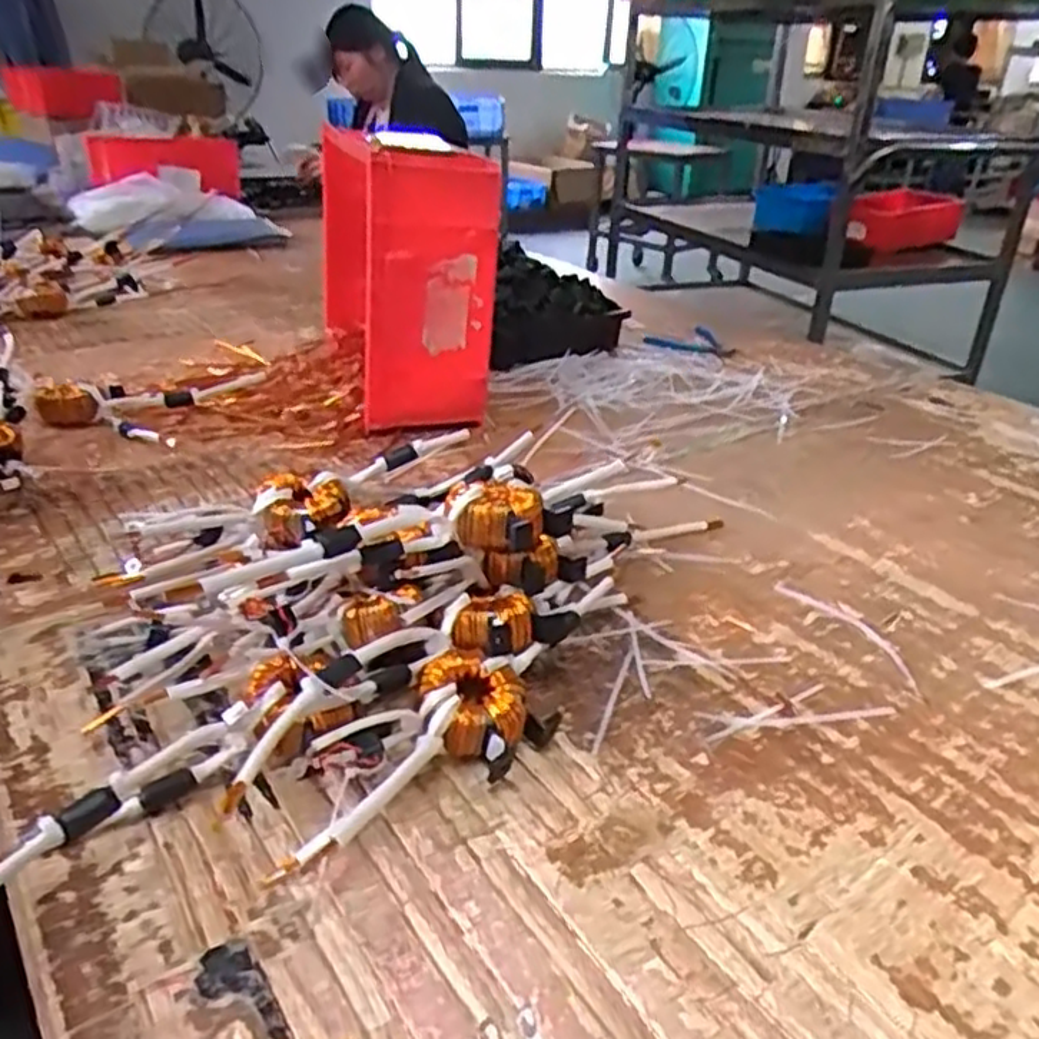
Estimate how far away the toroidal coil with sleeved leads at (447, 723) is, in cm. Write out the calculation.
Edge pixels: (266, 883), (520, 678)
Actual span ≈ 19.4 cm
Span in the image = √((520 - 266)² + (883 - 678)²) = 326 px
Focal length ≈ 860 px
Depth = focal length · actual span / span in the image = 860 · 19.4 / 326 = 51.2 cm
